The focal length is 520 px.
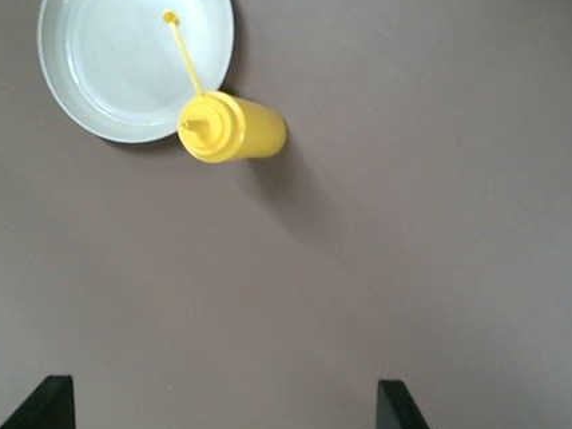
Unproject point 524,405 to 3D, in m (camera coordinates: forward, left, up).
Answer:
(0.458, -0.207, -0.166)

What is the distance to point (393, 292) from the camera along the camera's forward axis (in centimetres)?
46.8

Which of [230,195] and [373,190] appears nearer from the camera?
[373,190]

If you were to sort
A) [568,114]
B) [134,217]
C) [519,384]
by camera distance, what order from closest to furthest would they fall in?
[568,114] < [519,384] < [134,217]

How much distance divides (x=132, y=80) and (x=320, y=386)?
13.51 inches

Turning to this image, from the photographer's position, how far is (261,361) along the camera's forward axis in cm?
50.4

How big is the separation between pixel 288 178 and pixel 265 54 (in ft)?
0.378

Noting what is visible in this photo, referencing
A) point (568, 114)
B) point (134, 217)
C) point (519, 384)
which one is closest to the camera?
point (568, 114)

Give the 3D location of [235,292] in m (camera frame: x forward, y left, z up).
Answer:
(0.501, 0.049, -0.075)

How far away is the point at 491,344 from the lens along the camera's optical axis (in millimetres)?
457

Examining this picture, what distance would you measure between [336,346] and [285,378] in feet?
0.199

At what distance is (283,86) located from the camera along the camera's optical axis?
1.536 feet

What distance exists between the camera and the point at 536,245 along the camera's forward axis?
44.0 centimetres

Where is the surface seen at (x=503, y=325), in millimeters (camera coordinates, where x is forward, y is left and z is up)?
(454, -186, -95)

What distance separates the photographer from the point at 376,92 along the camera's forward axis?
0.452 m

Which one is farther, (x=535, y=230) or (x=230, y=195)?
(x=230, y=195)

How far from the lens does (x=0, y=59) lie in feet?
1.726

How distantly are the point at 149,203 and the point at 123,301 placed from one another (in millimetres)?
107

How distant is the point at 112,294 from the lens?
0.531 metres

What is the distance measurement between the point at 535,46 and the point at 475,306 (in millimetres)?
223

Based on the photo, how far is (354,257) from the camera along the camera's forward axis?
47.1 cm

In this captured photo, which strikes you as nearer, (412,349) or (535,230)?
(535,230)

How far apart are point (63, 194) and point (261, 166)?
0.216 m
